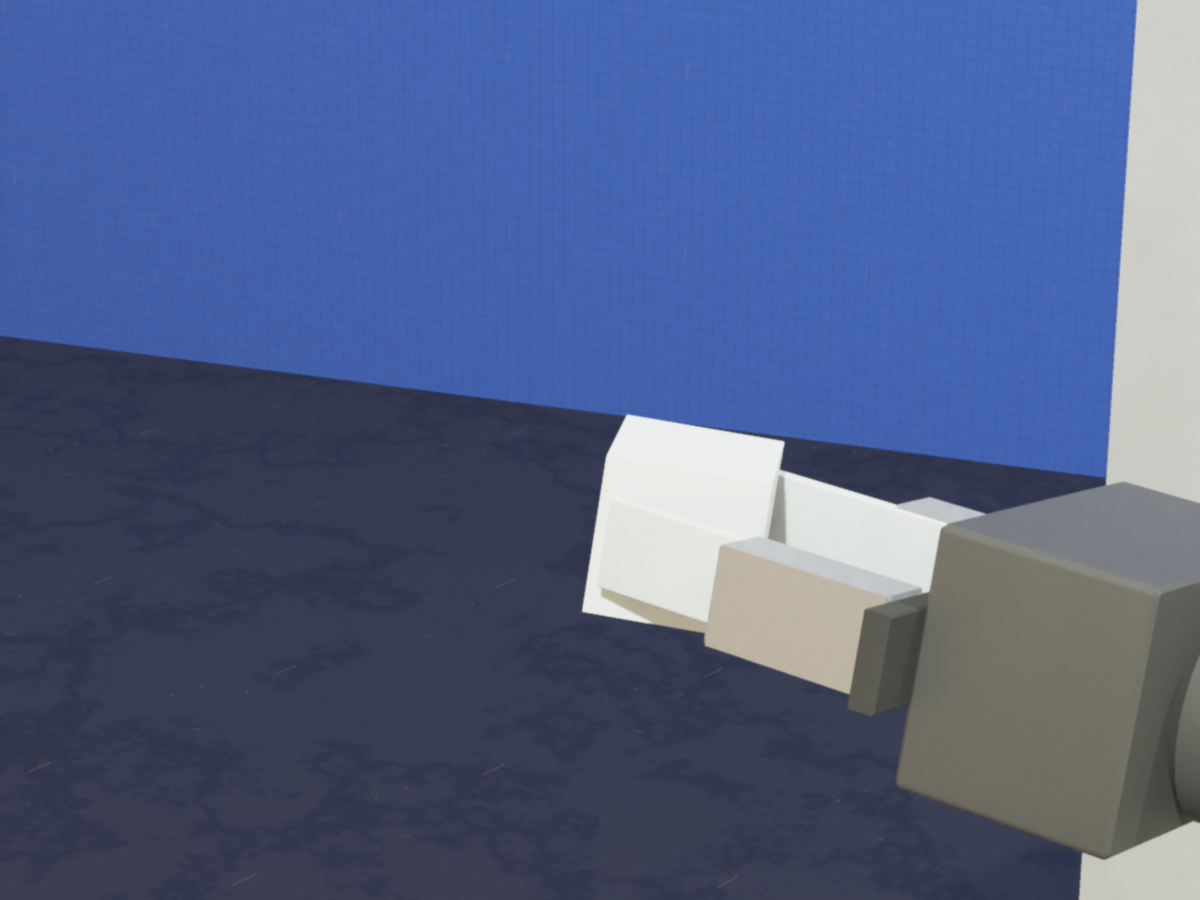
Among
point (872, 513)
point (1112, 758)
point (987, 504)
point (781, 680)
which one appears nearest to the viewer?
point (1112, 758)

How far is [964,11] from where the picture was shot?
3.283 metres

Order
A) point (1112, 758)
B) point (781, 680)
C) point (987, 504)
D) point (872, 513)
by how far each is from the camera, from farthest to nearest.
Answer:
point (987, 504)
point (781, 680)
point (872, 513)
point (1112, 758)

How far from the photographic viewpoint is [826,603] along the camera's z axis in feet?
2.212

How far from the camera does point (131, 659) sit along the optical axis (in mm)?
3010

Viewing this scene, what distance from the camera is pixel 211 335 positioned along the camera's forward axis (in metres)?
3.676

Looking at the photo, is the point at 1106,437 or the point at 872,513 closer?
the point at 872,513

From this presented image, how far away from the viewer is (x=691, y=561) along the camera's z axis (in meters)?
0.705

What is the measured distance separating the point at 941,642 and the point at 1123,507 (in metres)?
0.059

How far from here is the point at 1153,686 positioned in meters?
0.646

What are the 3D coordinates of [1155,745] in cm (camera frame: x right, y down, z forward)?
(10.4, 5.5, 65.4)

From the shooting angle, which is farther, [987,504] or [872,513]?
[987,504]

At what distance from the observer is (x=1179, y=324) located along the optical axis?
1.433m

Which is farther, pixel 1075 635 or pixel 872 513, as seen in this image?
pixel 872 513

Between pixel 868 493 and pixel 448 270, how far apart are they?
1.672 feet

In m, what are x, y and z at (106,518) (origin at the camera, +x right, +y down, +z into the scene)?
(-0.467, 0.065, 3.298)

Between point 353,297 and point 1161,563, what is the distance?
117.13 inches

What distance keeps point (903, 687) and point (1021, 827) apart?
0.035 metres

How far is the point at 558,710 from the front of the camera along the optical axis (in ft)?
9.589

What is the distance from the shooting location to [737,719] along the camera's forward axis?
2909 mm

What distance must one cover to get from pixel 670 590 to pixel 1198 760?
11.7 cm

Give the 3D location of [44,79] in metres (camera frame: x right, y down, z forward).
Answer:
(-0.579, -0.386, 3.631)

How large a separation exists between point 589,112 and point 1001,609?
2814mm
